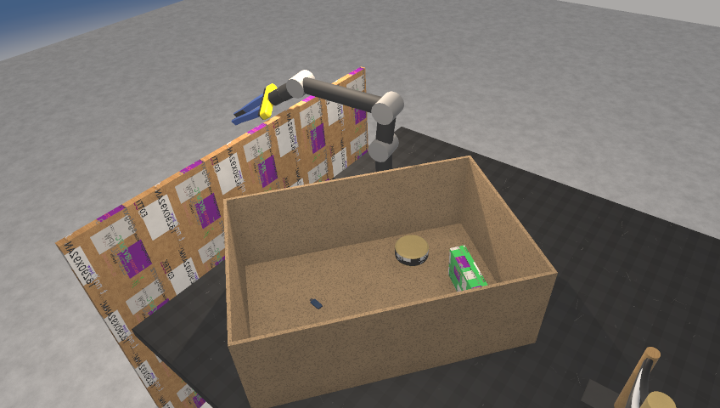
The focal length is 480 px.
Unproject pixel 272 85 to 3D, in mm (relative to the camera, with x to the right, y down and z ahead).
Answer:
(-274, -370, 1511)

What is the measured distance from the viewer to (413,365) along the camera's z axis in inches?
38.31

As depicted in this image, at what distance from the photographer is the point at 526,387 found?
3.135 feet

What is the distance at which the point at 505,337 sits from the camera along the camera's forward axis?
99.1cm

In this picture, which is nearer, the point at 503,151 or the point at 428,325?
the point at 428,325

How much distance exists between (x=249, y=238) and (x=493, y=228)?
1.917 ft

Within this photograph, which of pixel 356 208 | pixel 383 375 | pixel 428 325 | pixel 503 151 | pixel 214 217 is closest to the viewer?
pixel 428 325

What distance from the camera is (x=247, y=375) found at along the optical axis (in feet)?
2.834

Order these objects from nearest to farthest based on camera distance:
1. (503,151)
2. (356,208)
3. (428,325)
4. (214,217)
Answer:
(428,325) < (356,208) < (214,217) < (503,151)

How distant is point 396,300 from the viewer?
1.131 m

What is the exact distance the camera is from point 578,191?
1410 mm

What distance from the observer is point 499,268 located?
1.126 meters

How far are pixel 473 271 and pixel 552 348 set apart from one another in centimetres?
22.5

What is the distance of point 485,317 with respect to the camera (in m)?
0.927

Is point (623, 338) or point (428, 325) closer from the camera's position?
point (428, 325)

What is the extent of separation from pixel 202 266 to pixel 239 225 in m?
0.369

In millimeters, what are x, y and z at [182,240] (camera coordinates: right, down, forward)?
(-492, 100, 1345)

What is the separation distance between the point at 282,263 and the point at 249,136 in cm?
39.8

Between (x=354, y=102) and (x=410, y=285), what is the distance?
495 mm

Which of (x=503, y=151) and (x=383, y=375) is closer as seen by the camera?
(x=383, y=375)

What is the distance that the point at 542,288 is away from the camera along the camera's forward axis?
0.912m

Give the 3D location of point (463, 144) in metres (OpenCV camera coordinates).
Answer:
(0.617, -0.358, 2.894)

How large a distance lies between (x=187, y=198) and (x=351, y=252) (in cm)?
46.6
